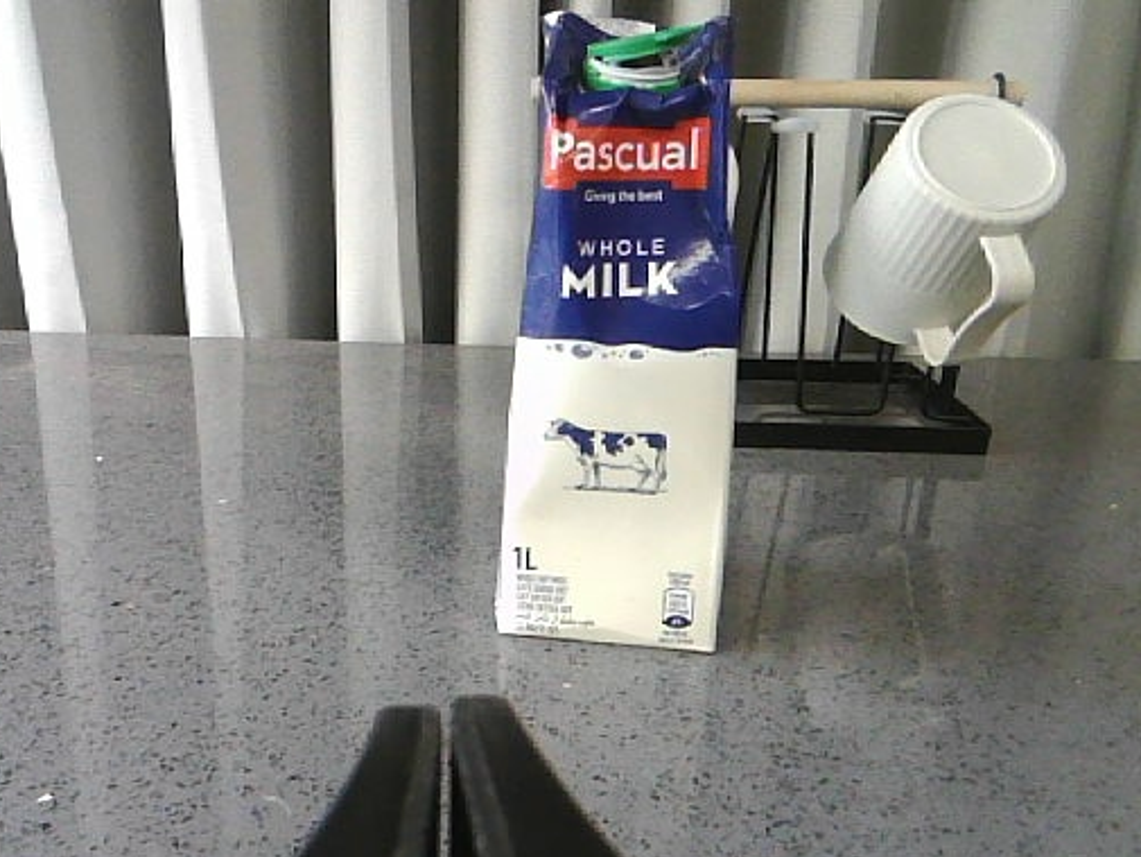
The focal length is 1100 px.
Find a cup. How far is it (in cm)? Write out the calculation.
Position in the image: (927, 265)
Endpoints: (869, 179), (1032, 269)
Apparent size = sqrt((1032 - 869)^2 + (269 - 179)^2) = 186 px
True size: about 8.4 cm
Depth = focal length * true size / apparent size = 1100 * 8.4 / 186 = 49.7 cm
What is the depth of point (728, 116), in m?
0.322
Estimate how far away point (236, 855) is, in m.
0.285
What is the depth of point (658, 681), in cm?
36.1
